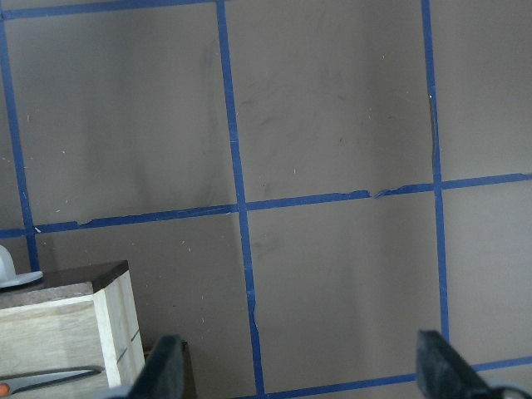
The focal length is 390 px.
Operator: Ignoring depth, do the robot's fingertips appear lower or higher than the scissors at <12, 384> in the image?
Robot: higher
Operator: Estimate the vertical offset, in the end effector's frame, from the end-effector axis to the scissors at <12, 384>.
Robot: 118 mm down
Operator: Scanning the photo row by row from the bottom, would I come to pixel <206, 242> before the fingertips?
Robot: no
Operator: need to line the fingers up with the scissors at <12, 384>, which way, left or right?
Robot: left
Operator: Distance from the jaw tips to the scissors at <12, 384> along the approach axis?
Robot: 157 mm
